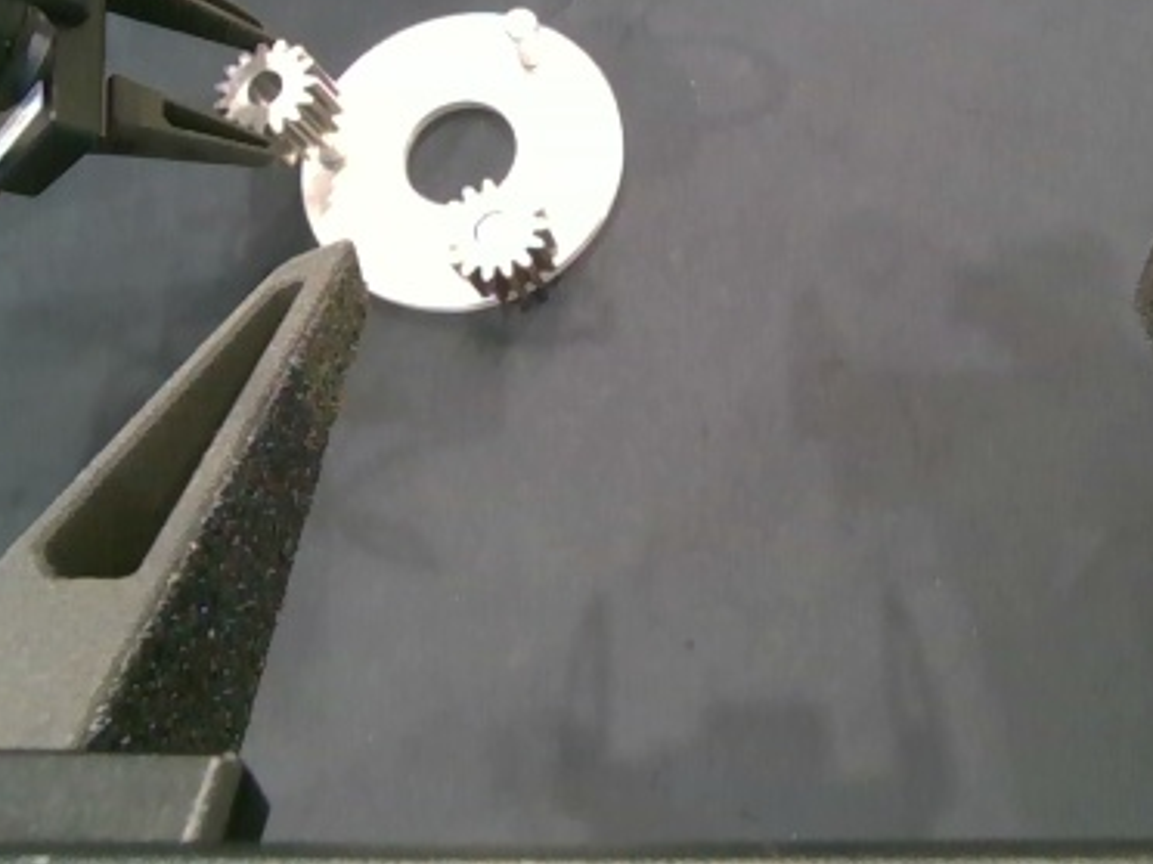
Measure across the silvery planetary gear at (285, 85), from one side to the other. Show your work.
Physical size ≈ 3.7 cm
Opposite edges: (262, 132), (305, 49)
Size in pixels = √((305 - 262)² + (132 - 49)²) = 93 px
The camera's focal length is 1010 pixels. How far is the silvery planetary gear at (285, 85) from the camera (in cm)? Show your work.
Depth = focal length · physical size / size in pixels = 1010 · 3.7 / 93 = 40.2 cm
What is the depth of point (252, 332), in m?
0.103
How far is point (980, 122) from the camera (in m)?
0.412
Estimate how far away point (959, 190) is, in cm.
40.3
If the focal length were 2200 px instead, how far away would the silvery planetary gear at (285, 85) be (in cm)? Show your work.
Depth = focal length · physical size / size in pixels = 2200 · 3.7 / 93 = 87.5 cm
